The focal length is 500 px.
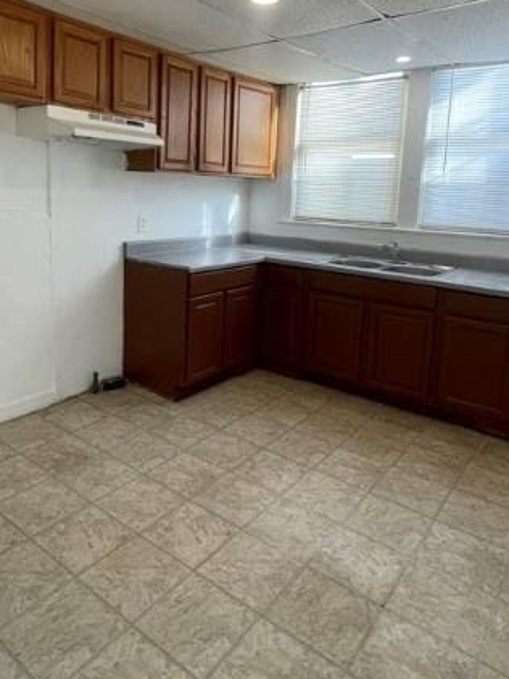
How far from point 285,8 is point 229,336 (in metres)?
2.14

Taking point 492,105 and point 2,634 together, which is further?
point 492,105

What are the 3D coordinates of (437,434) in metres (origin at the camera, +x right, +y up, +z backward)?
(1.09, -0.53, -3.19)

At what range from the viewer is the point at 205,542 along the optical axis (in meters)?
2.16

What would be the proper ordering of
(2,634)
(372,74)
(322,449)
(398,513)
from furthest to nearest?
(372,74) > (322,449) > (398,513) > (2,634)

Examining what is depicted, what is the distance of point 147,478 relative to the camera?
2.56m

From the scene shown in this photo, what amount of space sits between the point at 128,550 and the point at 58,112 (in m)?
2.06

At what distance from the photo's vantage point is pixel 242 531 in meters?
2.25

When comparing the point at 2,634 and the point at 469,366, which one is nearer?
the point at 2,634

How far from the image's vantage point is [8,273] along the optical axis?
2.82 metres

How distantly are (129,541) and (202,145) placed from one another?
2574 mm

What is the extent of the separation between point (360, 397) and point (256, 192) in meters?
2.04

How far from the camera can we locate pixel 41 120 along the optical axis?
2.40 m

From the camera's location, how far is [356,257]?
4005 millimetres

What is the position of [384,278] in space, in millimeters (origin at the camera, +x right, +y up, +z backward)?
(845, 437, -3284)

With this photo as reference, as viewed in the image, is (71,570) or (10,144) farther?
(10,144)

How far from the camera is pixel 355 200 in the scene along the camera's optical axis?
13.0 ft

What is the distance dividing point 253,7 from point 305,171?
6.45 ft

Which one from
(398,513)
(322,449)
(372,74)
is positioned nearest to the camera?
(398,513)

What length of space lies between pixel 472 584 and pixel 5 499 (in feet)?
6.42

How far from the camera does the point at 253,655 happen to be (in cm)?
171

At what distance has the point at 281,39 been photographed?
273 centimetres

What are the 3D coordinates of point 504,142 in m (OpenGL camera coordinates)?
(1.69, 1.36, -3.27)
